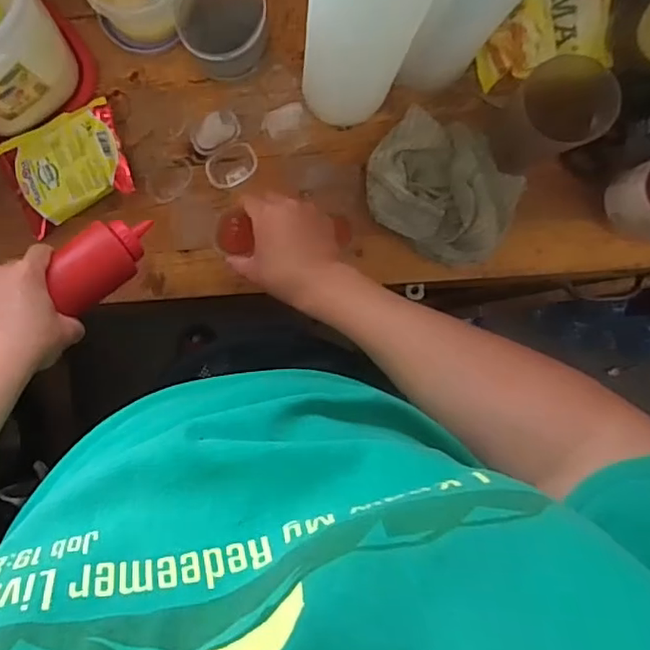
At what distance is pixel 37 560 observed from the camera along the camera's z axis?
0.255 m

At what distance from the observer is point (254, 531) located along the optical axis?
0.935ft

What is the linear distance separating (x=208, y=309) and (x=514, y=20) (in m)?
0.757

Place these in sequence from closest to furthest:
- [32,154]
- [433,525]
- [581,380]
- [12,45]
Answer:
[433,525]
[581,380]
[12,45]
[32,154]

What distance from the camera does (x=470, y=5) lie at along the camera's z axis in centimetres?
49.8

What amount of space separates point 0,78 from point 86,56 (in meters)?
0.155

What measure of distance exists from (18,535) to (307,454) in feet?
0.513

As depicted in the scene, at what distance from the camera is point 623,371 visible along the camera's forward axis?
5.027 ft

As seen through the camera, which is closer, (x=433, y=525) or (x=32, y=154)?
(x=433, y=525)

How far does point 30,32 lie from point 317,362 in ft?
1.303

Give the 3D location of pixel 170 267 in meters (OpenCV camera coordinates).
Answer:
(-0.178, -0.067, 0.615)

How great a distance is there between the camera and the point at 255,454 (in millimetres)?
310

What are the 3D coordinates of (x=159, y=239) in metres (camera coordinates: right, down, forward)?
(-0.191, -0.099, 0.611)

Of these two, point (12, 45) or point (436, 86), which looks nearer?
point (12, 45)

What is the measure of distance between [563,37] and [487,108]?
0.086 m

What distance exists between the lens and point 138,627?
23.2 centimetres

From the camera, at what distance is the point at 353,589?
216 millimetres

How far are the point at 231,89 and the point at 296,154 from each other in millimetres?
104

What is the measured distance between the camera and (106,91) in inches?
23.47

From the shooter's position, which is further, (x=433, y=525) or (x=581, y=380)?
(x=581, y=380)

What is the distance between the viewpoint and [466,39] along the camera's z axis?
556 millimetres

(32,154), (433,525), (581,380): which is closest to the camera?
(433,525)

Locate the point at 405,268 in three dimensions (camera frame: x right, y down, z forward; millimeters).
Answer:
(76, -65, 644)
